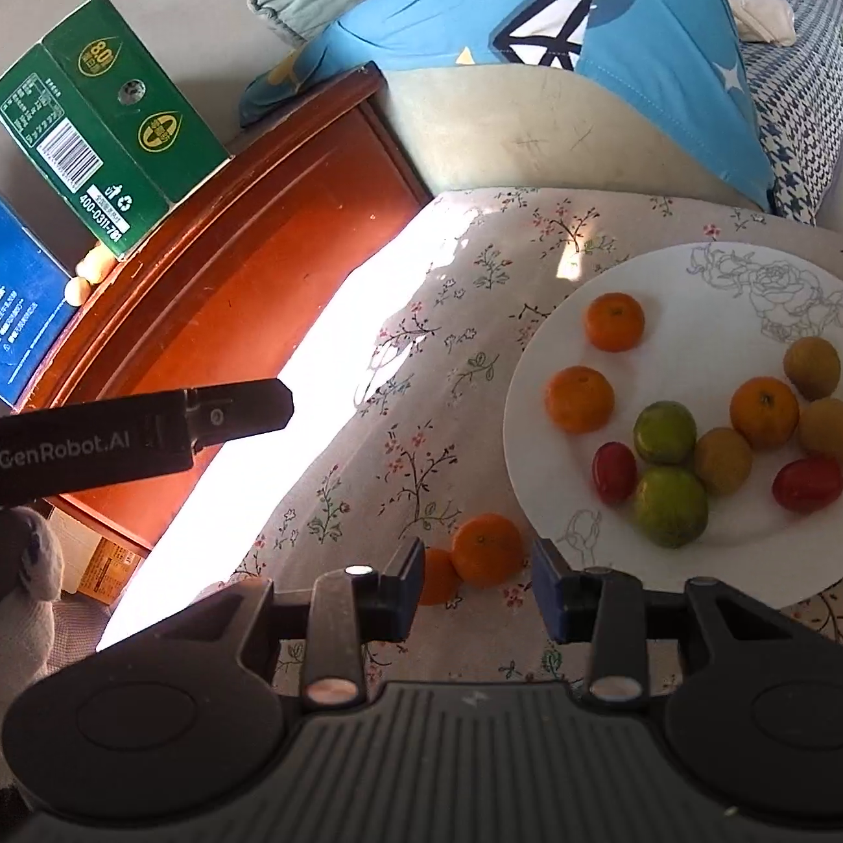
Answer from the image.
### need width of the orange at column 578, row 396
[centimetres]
3.2

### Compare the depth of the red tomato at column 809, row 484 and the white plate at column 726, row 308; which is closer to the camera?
red tomato

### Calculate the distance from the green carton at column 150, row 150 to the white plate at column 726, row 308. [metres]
0.386

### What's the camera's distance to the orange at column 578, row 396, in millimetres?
214

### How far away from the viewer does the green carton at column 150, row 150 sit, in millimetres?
238

